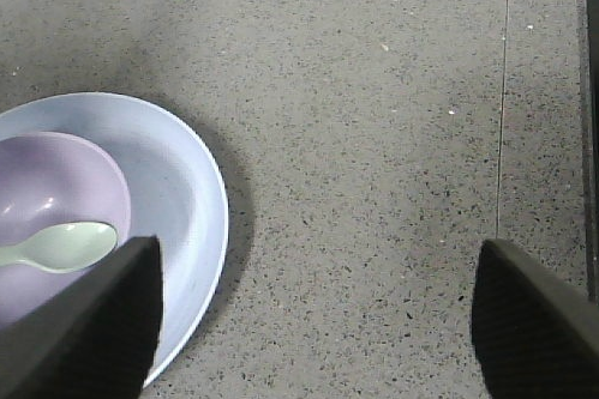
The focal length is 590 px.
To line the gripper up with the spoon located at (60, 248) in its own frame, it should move 0.164 m to the left and 0.131 m down.
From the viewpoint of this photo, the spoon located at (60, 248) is 0.378 m away.
